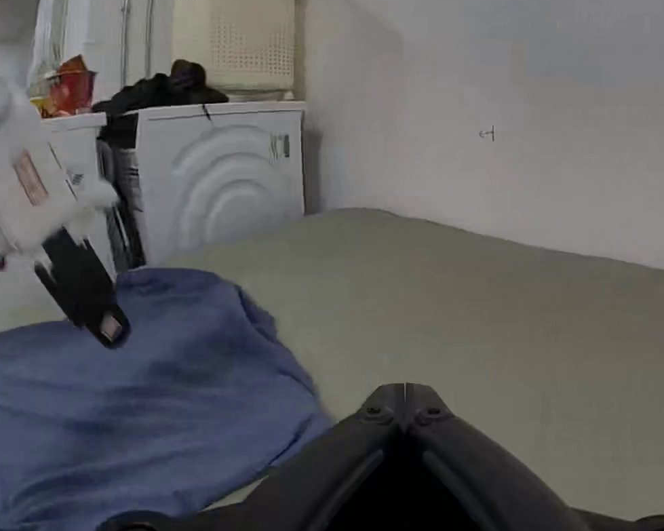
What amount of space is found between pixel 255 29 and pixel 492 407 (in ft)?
4.00

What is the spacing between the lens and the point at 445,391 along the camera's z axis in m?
0.40

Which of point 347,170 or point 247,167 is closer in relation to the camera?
point 247,167

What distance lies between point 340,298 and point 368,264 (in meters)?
0.16

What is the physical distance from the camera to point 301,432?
1.149 feet

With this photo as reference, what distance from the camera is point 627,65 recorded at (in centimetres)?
60.4

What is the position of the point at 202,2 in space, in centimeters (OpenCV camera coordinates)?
(-42.6, -75.3, 93.9)

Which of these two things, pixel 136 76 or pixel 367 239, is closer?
pixel 367 239

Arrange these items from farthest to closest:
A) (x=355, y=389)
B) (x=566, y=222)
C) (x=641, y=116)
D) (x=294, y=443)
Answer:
1. (x=566, y=222)
2. (x=641, y=116)
3. (x=355, y=389)
4. (x=294, y=443)

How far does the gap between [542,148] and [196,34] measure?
3.442ft

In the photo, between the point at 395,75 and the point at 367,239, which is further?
the point at 395,75

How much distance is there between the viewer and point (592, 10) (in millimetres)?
610

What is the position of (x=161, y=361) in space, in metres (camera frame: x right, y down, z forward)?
(-0.226, 0.127, 0.475)

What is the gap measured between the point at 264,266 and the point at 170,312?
0.803ft

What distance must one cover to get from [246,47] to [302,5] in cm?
34.4

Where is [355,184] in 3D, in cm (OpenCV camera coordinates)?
(7.7, -27.2, 128.1)

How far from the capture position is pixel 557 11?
669 mm

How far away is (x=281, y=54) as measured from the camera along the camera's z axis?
117.8 centimetres

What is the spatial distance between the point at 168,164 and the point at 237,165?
215 mm

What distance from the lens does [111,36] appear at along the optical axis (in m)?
1.38

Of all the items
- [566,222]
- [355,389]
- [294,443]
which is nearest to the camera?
[294,443]

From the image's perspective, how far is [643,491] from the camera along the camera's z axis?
221mm

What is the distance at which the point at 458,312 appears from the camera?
569mm
